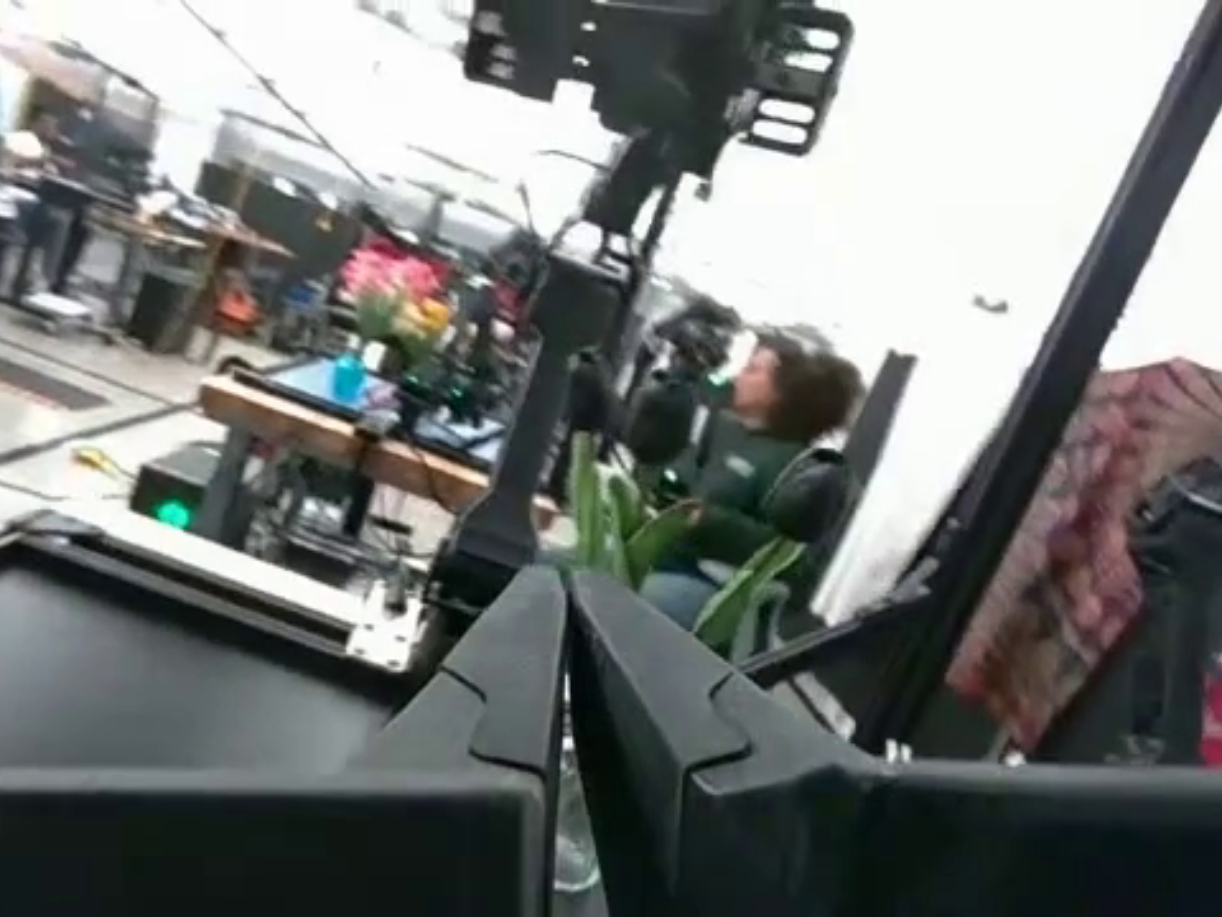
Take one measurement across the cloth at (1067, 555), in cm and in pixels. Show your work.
Real size ≈ 128.9 cm
Edge pixels: (959, 694), (1213, 372)
Size in the image = √((1213 - 959)² + (694 - 372)²) = 410 px
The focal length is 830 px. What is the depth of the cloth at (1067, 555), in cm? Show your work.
Distance from the camera = focal length · real size / size in the image = 830 · 128.9 / 410 = 260.9 cm
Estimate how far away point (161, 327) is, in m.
5.63
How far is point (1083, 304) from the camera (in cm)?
61.4
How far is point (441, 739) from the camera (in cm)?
6.2
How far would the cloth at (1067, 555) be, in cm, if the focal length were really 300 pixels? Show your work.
Distance from the camera = focal length · real size / size in the image = 300 · 128.9 / 410 = 94.3 cm
